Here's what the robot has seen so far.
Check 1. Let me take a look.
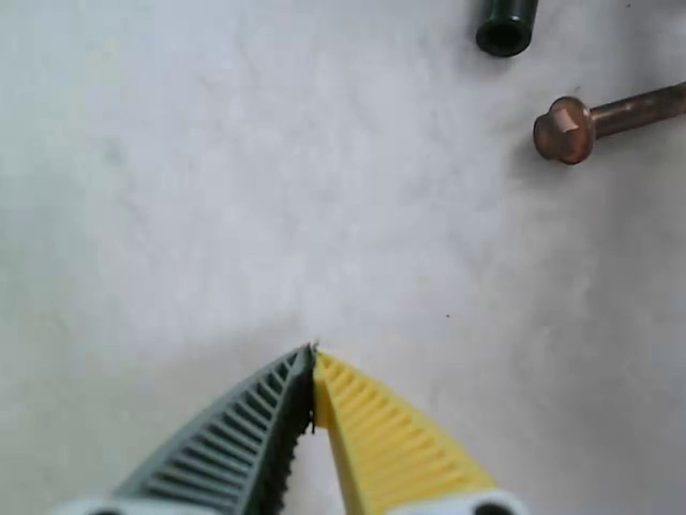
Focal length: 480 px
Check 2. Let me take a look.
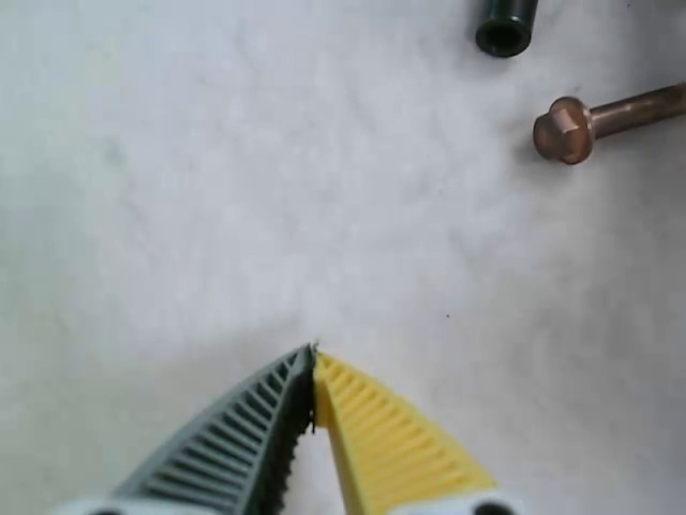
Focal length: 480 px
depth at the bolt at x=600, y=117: 15.2 cm
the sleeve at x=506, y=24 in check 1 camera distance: 16.2 cm
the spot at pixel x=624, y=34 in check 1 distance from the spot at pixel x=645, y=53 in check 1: 1.0 cm
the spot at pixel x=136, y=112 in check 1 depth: 17.0 cm
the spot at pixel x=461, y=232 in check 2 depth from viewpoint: 15.4 cm
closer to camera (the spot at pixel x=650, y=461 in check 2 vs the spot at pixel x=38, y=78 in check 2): The spot at pixel x=650, y=461 in check 2
